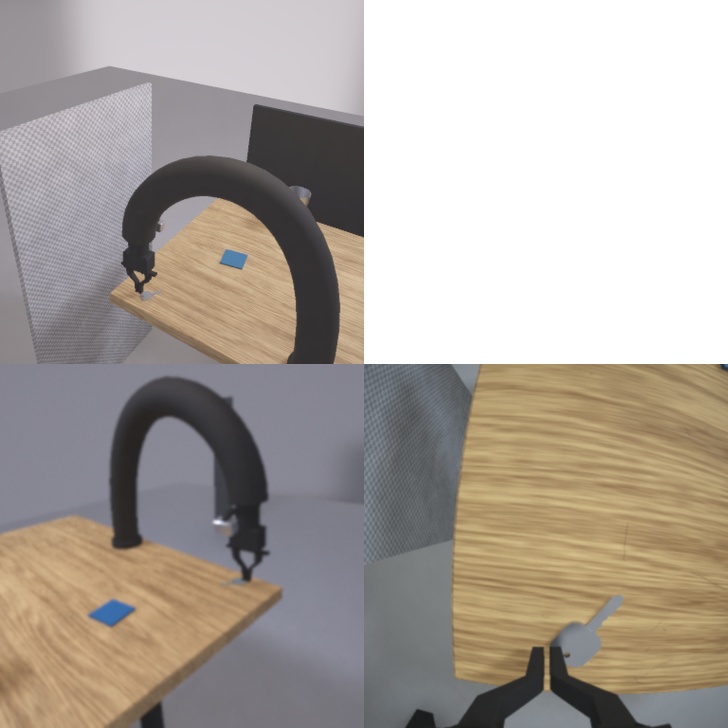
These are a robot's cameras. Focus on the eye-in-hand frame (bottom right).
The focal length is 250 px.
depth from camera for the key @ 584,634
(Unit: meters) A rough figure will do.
0.14 meters
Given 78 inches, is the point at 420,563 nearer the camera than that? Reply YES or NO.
YES
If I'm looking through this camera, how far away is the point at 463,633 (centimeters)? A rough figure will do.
14 centimeters
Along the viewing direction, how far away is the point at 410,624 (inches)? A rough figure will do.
43 inches
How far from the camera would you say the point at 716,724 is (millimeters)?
1176 millimeters
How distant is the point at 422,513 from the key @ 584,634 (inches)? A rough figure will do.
27 inches
